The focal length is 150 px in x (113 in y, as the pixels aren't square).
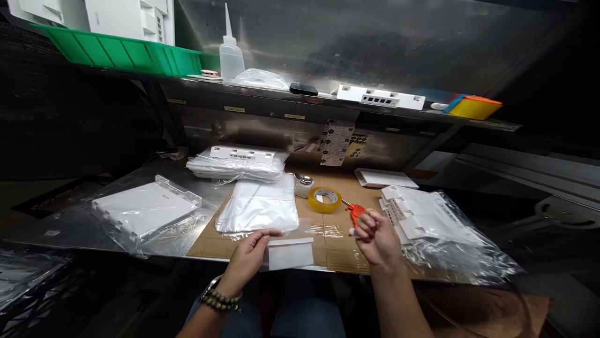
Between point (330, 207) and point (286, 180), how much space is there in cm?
22.1

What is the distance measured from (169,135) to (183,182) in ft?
1.045

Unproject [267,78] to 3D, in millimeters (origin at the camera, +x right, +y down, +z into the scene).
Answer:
(-81, -319, 386)

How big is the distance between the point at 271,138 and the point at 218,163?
32.1 cm

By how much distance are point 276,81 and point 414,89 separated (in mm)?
447

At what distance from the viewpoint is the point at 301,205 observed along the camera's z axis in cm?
50.2

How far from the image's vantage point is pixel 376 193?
23.91 inches

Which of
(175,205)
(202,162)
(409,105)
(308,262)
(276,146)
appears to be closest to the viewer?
(308,262)

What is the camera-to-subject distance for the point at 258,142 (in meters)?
0.685

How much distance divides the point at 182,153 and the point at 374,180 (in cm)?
86.4

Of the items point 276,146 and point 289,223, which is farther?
point 276,146

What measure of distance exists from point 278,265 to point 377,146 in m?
0.651

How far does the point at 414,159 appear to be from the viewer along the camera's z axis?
70.0 centimetres

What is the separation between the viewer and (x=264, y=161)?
532 mm

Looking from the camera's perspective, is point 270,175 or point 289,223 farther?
point 270,175

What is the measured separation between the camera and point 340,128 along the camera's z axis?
0.531 m

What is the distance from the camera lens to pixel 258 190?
534 millimetres

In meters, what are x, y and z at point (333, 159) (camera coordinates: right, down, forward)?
(0.150, -0.057, 0.613)

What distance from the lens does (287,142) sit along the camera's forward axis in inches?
28.07

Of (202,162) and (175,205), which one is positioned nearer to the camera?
(175,205)

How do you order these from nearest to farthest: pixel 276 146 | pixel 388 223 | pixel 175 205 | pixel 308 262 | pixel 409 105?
pixel 388 223 → pixel 308 262 → pixel 409 105 → pixel 175 205 → pixel 276 146

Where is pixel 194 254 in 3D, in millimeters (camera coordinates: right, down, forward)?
(-243, 260, 343)

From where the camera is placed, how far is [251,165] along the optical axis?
1.704 feet
